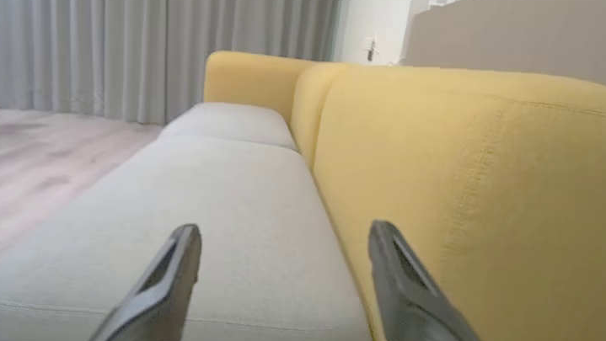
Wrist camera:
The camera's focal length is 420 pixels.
(1) Need depth of the yellow backrest at (496, 204) from the camera.
Solution: Approx. 45 centimeters.
(2) Is the spot at pixel (419, 104) further back in the scene than the spot at pixel (350, 240)? Yes or no?
Solution: No.
(3) Compute the depth of the spot at pixel (233, 160) in camera coordinates.
Solution: Approx. 116 centimeters.
(4) Please tell me the depth of the spot at pixel (69, 64) as seen from the camera.
Solution: Approx. 334 centimeters.
(5) Judge whether the spot at pixel (36, 215) lies more than 60 centimeters away from the camera. Yes or no?
Solution: Yes.
(6) I want to know how far the spot at pixel (34, 83) is from the camera.
Solution: Approx. 334 centimeters.
(7) please estimate depth for the spot at pixel (50, 135)
Solution: Approx. 264 centimeters.
(8) Distance, the yellow backrest at (496, 204) to the spot at pixel (419, 104)?
Solution: Approx. 23 centimeters.
